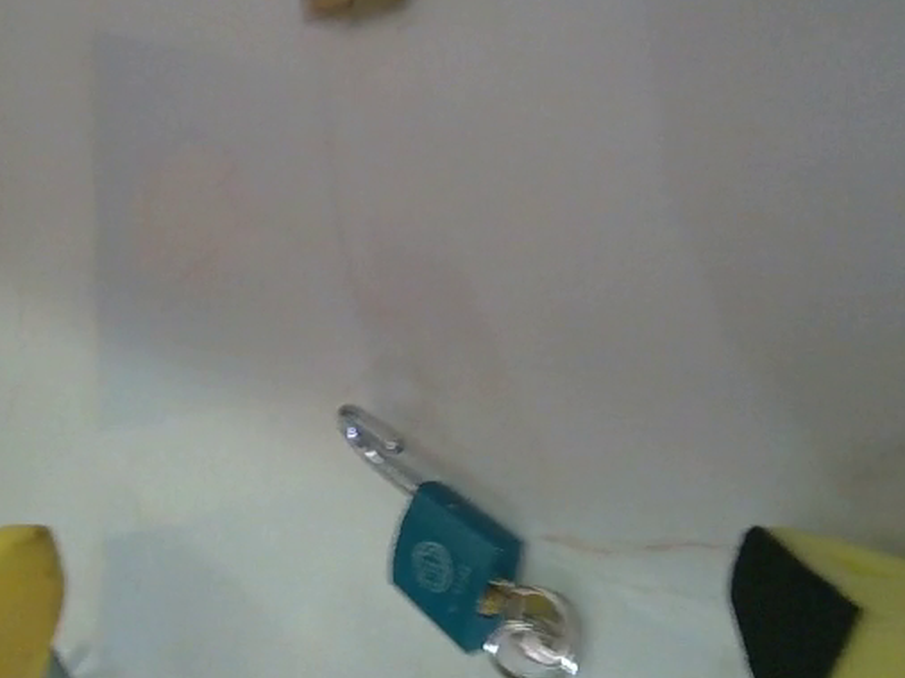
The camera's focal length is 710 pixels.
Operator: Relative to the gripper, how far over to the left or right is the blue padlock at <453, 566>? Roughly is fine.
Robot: 1 cm to the right, more or less.
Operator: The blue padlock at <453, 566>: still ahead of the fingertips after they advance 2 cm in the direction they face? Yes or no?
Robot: Yes
